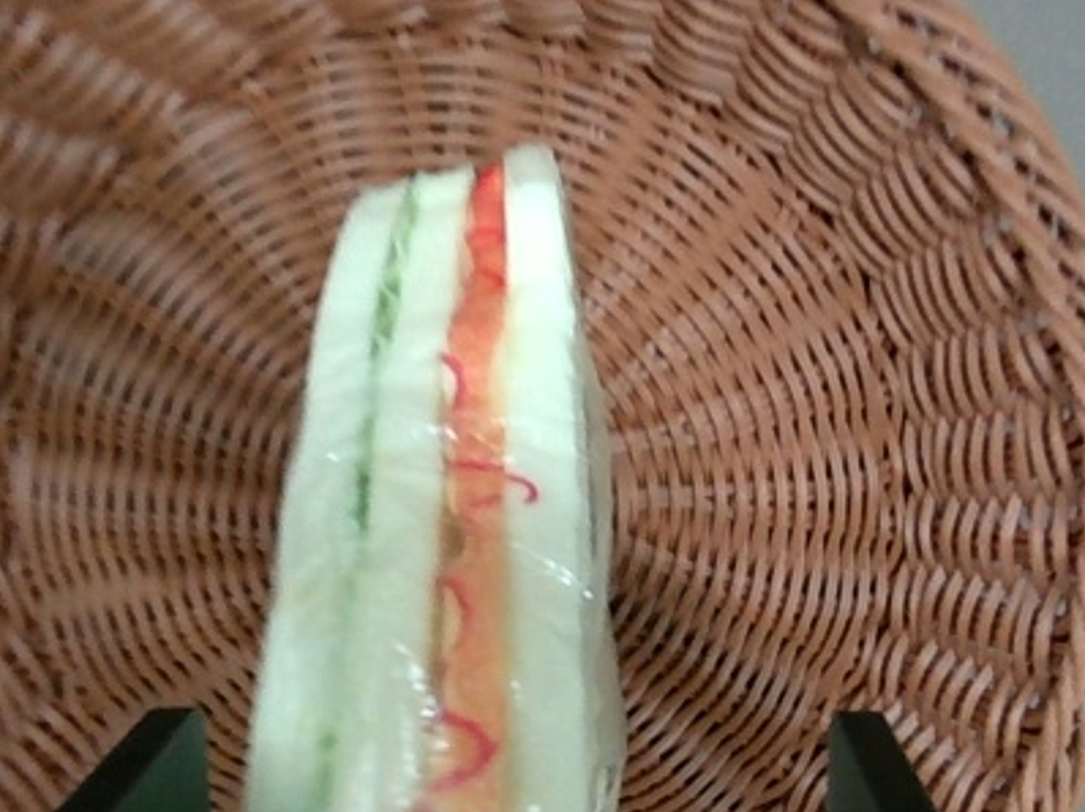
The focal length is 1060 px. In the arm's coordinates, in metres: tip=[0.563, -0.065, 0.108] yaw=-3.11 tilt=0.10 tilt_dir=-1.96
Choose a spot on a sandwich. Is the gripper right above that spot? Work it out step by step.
Sandwich: pixel (445, 565)
Where the gripper would land: (526, 725)
Error right in the image ≈ -0.011 m
Error up in the image ≈ 0.026 m
Image right, in the arm's axes = (cos(yaw), sin(yaw)) = (cos(-3.11), sin(-3.11)) = (-1.000, -0.032)
Image up, in the arm's axes = (-sin(yaw), cos(yaw)) = (0.032, -1.000)
Move = error right × image right + error up × image up = -0.011 × (-1.000, -0.032) + 0.026 × (0.032, -1.000) = (0.012, -0.026) m
New position = tip + move = (0.563, -0.065) + (0.012, -0.026) = (0.575, -0.091) m
Length of the move = √(0.012² + (-0.026)²) = 0.029 m
Lined up (within 0.02 m)? 0.029 ≥ 0.02, so no
